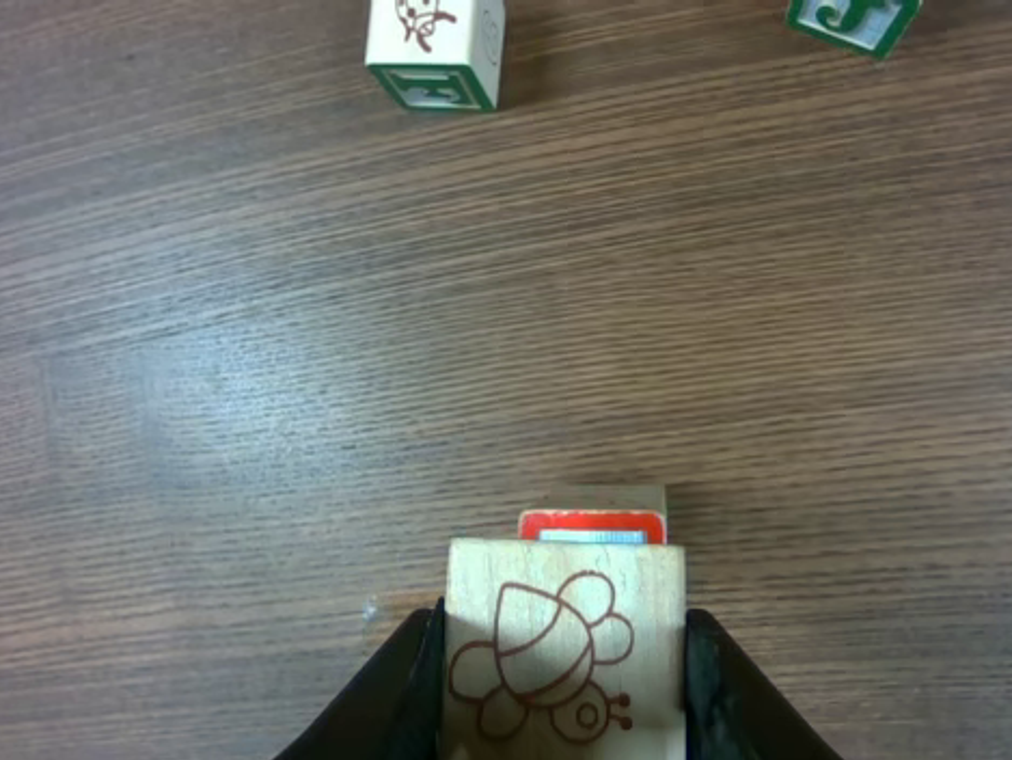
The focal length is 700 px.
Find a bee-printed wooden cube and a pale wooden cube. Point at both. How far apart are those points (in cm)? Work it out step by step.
Bee-printed wooden cube: at (432, 35), depth ≈ 18.8 cm
Pale wooden cube: at (562, 612), depth ≈ 9.0 cm
Difference across the image ≈ 12.9 cm
Depth difference = 18.8 − 9.0 = 9.8 cm
Straight-line distance = √(difference across the image² + depth difference²) = √(12.9² + 9.8²) = 16.2 cm
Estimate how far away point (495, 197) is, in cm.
21.3
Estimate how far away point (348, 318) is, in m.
0.22
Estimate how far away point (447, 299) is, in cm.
21.3
